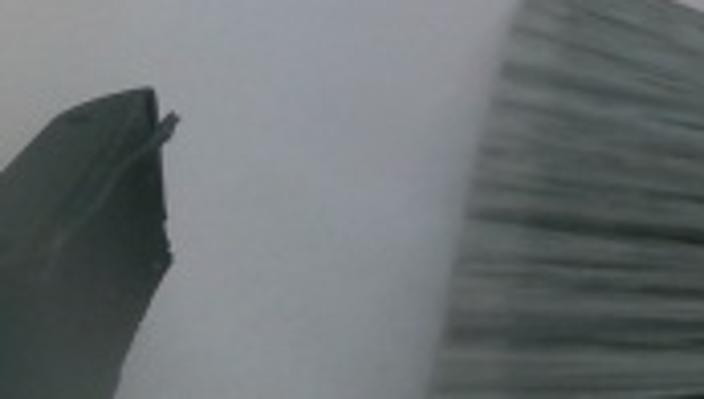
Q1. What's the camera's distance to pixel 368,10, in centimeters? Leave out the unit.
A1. 21.2

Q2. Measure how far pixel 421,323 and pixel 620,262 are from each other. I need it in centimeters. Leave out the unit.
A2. 3.9

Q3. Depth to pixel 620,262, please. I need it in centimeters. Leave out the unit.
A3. 16.3

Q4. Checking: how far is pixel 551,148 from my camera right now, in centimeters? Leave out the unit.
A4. 18.2

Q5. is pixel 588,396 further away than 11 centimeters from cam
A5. yep

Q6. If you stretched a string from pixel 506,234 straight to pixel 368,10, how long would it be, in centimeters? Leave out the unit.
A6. 7.2

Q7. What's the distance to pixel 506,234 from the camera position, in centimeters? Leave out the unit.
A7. 16.8

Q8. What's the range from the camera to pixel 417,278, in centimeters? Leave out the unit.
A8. 16.3

